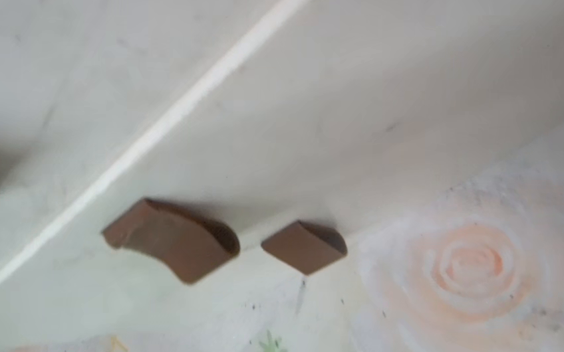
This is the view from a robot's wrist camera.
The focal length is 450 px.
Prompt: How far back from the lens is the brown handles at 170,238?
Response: around 12.1 cm

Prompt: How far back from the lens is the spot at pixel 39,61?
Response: around 6.3 cm

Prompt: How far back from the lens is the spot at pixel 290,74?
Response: around 8.6 cm

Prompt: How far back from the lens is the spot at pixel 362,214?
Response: around 19.0 cm

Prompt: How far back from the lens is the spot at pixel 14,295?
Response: around 13.3 cm

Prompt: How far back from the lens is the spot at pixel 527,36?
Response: around 10.8 cm

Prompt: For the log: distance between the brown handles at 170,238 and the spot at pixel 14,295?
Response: around 5.8 cm

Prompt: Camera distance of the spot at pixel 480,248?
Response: around 19.9 cm

